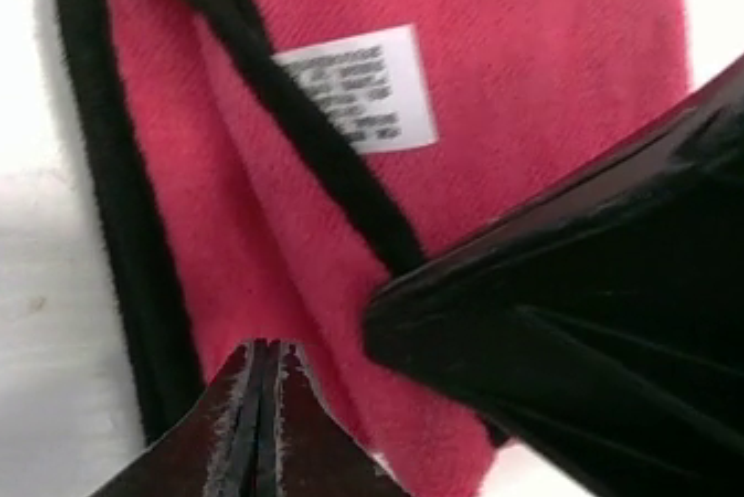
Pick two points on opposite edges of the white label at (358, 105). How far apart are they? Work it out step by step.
Actual size: about 2.3 cm
Endpoints: (344, 40), (368, 150)
Size in pixels = sqrt((368 - 344)^2 + (150 - 40)^2) = 113 px
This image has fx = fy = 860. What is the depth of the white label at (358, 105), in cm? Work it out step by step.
Depth = focal length * actual size / size in pixels = 860 * 2.3 / 113 = 17.5 cm
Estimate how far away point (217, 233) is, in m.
0.172
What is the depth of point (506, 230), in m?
0.136
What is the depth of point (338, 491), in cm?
8.4
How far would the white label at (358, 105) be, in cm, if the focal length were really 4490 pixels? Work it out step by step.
Depth = focal length * actual size / size in pixels = 4490 * 2.3 / 113 = 91.4 cm
